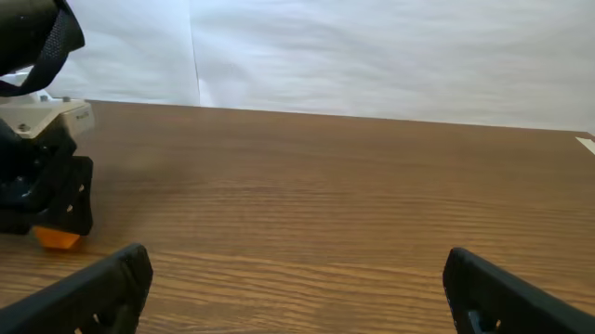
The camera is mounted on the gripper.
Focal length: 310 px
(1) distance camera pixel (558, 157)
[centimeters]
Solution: 52.2 centimeters from the camera.
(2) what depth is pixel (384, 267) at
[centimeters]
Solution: Somewhere near 30.9 centimeters.
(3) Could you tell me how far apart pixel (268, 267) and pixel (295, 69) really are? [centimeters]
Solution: I'd say 40.2 centimeters.
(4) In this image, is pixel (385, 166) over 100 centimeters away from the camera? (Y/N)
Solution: N
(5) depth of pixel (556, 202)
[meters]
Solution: Its depth is about 0.413 meters.
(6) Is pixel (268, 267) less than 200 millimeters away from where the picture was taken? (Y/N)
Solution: N
